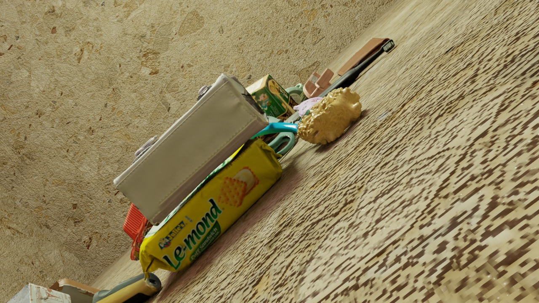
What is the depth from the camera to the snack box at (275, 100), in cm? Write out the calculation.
Opposite edges: (258, 80), (288, 117)
Actual size across the view ~ 10.3 cm
Apparent size = sqrt((288 - 258)**2 + (117 - 80)**2) = 48 px
Focal length ~ 390 px
Distance = focal length * actual size / apparent size = 390 * 10.3 / 48 = 83.7 cm
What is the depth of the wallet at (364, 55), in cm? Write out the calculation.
Opposite edges: (338, 75), (386, 38)
Actual size across the view ~ 13.4 cm
Apparent size = sqrt((386 - 338)**2 + (75 - 38)**2) = 61 px
Distance = focal length * actual size / apparent size = 390 * 13.4 / 61 = 85.7 cm
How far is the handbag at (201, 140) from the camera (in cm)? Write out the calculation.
Opposite edges: (135, 206), (249, 94)
Actual size across the view ~ 22.0 cm
Apparent size = sqrt((249 - 135)**2 + (206 - 94)**2) = 160 px
Distance = focal length * actual size / apparent size = 390 * 22.0 / 160 = 53.6 cm
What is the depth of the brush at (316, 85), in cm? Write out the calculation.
Opposite edges: (304, 94), (331, 70)
Actual size across the view ~ 8.6 cm
Apparent size = sqrt((331 - 304)**2 + (94 - 70)**2) = 36 px
Distance = focal length * actual size / apparent size = 390 * 8.6 / 36 = 93.2 cm
